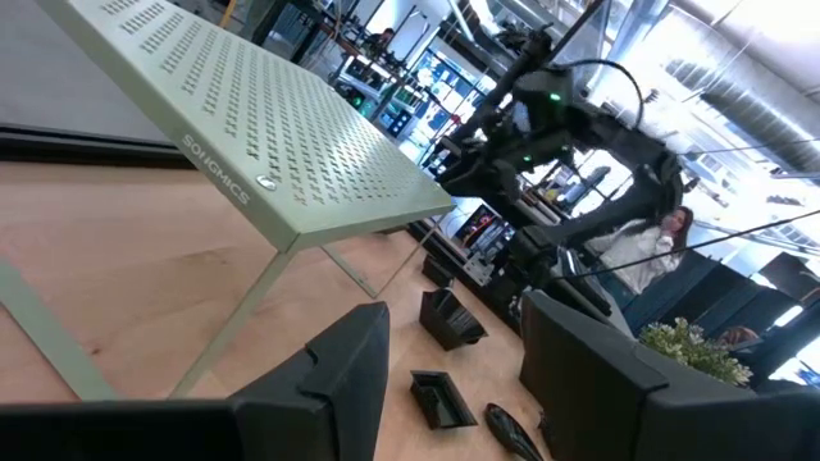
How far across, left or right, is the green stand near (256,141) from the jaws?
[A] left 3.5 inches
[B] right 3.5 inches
A
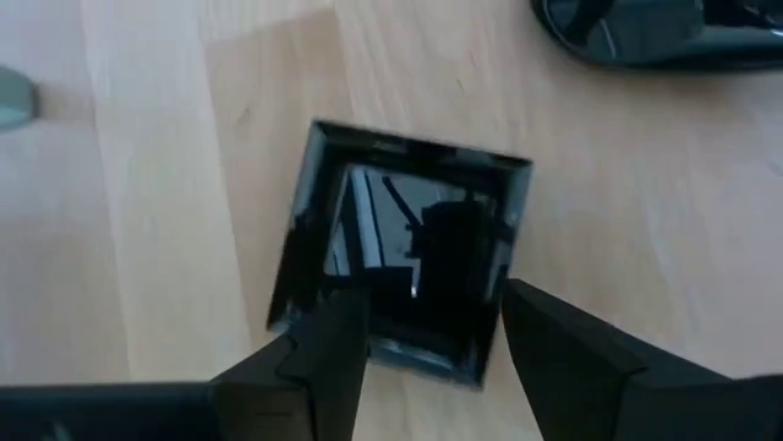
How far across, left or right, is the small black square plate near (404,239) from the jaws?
Left 0.3 inches.
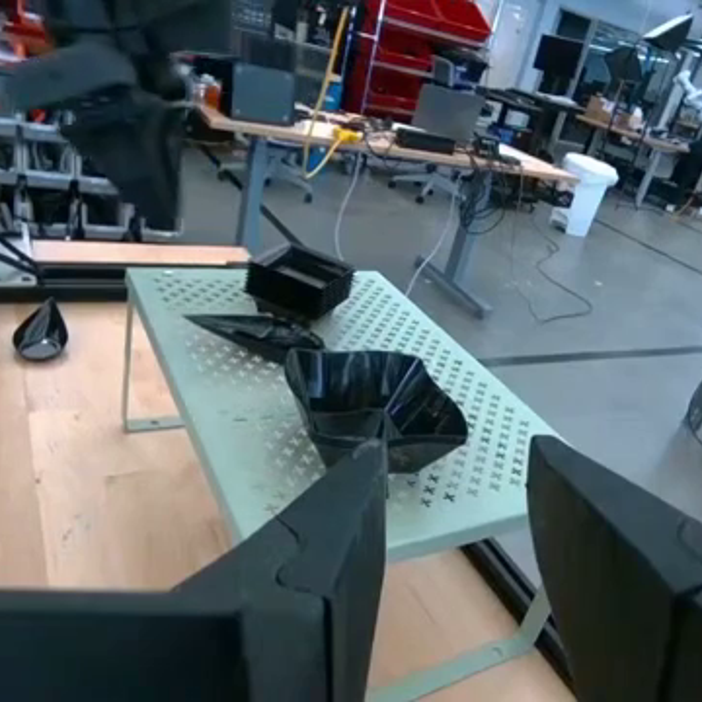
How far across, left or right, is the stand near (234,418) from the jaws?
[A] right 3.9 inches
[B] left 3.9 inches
B
